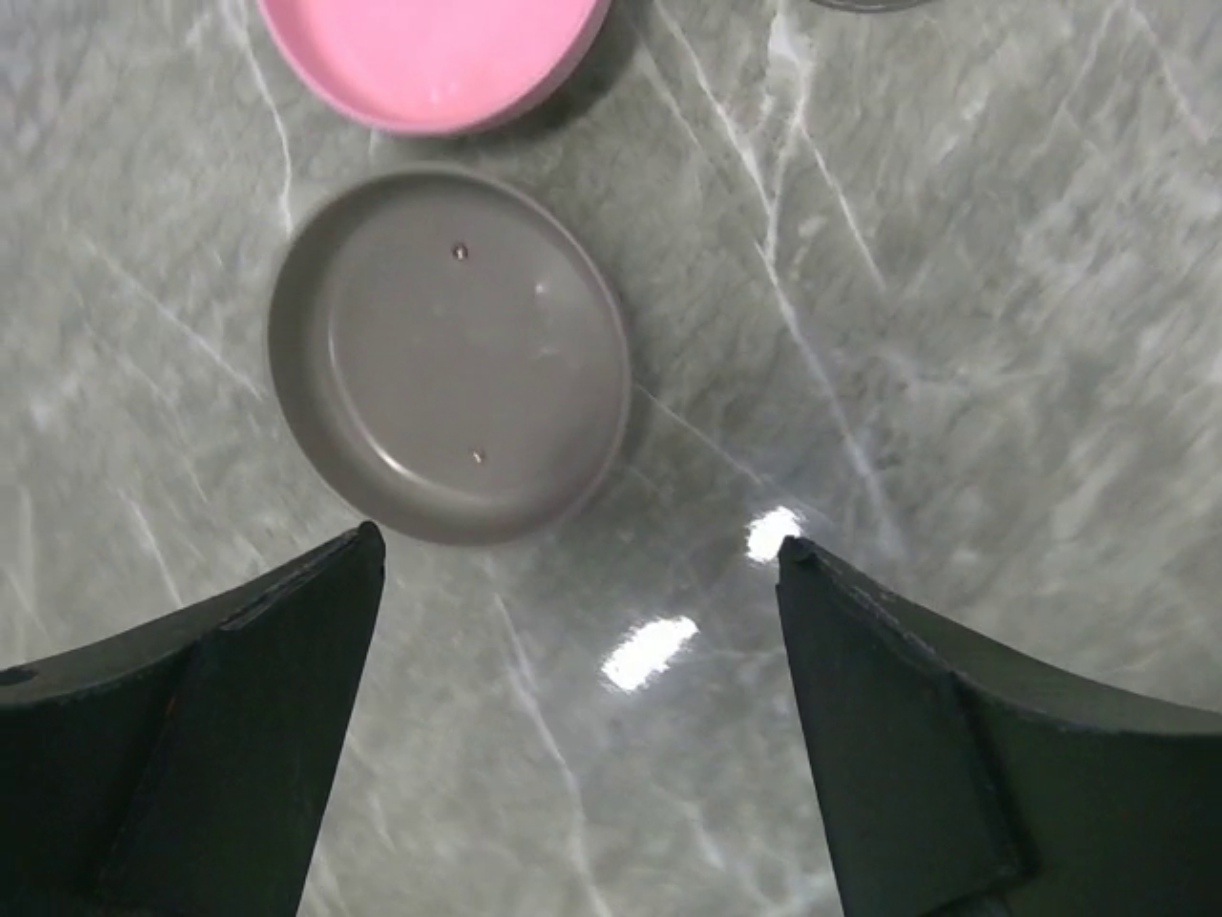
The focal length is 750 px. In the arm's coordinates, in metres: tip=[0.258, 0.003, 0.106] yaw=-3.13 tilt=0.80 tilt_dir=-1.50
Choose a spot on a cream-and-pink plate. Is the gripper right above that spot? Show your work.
Cream-and-pink plate: at (401, 65)
Where the gripper would land: (612, 491)
Offset right in the image ≈ -0.066 m
Offset up in the image ≈ 0.134 m
Image right, in the arm's axes = (cos(yaw), sin(yaw)) = (cos(-3.13), sin(-3.13)) = (-1.000, -0.012)
Image up, in the arm's axes = (-sin(yaw), cos(yaw)) = (0.012, -1.000)
Move = offset right * image right + offset up * image up = -0.066 * (-1.000, -0.012) + 0.134 * (0.012, -1.000) = (0.068, -0.133) m
Goal = tip + move = (0.258, 0.003) + (0.068, -0.133) = (0.326, -0.130) m
Distance to move = sqrt(0.068^2 + (-0.133)^2) = 0.149 m
Lined up (within 0.02 m)? 0.149 >= 0.02, so no
